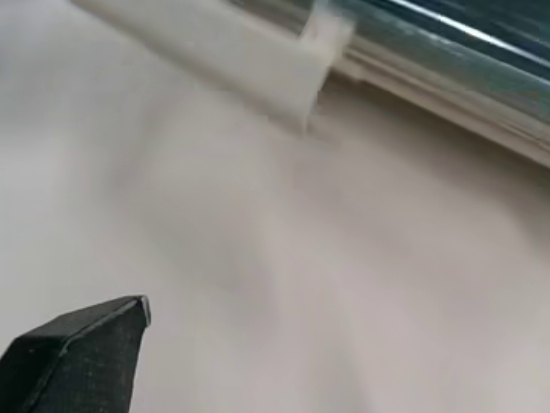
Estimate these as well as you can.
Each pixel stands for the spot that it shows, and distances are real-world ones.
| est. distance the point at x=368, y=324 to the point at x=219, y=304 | 5.6 centimetres. |
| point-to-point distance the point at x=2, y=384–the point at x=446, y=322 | 16.8 centimetres. |
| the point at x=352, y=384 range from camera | 19.4 centimetres. |
